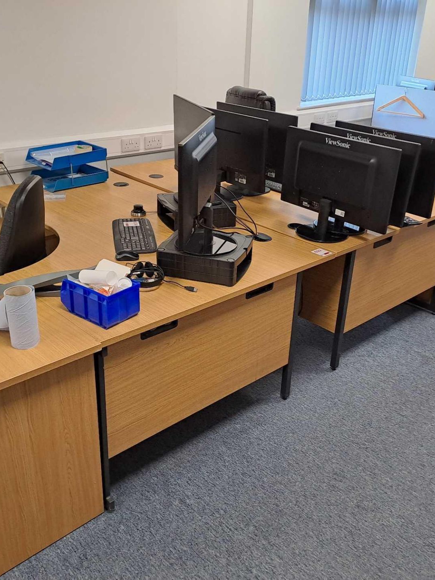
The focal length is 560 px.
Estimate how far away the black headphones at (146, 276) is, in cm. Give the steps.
Endpoints: (127, 275), (164, 275)
Actual span ≈ 13.1 cm
Apparent span = 164 − 127 = 37 px
Depth = focal length × actual span ÷ apparent span = 560 × 13.1 ÷ 37 = 198.3 cm
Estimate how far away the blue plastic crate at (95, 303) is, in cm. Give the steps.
Endpoints: (61, 302), (140, 305)
Actual span ≈ 23.7 cm
Apparent span = √((140 − 61)² + (305 − 302)²) = 79 px
Depth = focal length × actual span ÷ apparent span = 560 × 23.7 ÷ 79 = 168.0 cm
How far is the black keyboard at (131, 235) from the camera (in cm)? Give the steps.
Endpoints: (112, 235), (155, 235)
Actual span ≈ 17.6 cm
Apparent span = 155 − 112 = 43 px
Depth = focal length × actual span ÷ apparent span = 560 × 17.6 ÷ 43 = 229.2 cm
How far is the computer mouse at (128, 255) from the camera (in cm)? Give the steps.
Endpoints: (115, 255), (139, 255)
Actual span ≈ 9.3 cm
Apparent span = 139 − 115 = 24 px
Depth = focal length × actual span ÷ apparent span = 560 × 9.3 ÷ 24 = 217.0 cm
